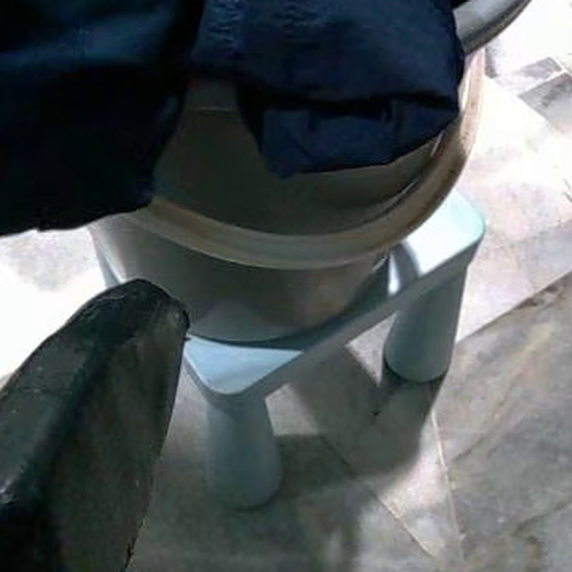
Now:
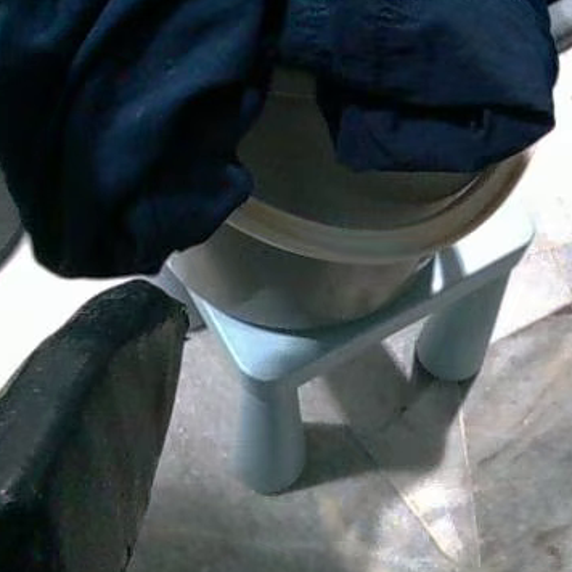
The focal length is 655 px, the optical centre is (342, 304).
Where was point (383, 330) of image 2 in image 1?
[346, 334]
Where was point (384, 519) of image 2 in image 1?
[365, 524]
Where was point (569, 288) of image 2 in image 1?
[530, 281]
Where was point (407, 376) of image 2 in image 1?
[377, 380]
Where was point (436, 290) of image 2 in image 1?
[393, 291]
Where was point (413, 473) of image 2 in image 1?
[390, 475]
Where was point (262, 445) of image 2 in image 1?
[236, 460]
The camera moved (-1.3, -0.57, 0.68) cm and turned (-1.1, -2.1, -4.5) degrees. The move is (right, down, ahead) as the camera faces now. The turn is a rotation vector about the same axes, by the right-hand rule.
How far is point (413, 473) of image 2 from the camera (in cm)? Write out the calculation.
Match in image 1: (390, 475)
Lens distortion: small
Corrected for the turn = (390, 475) rotated by (1.1, 2.1, 4.5) degrees = (401, 466)
Disparity in x = 401 − 413 = -12 px
Pixels from centre = 401 − 342 = 59 px
Depth = (focal length × move right − pixels from centre × move ahead) / disparity = (655 × (-1.3) − 59 × 0.68) / (-12) = (-851.5 − 40.12) / (-12) = -891.62 / (-12) = 74.3 cm
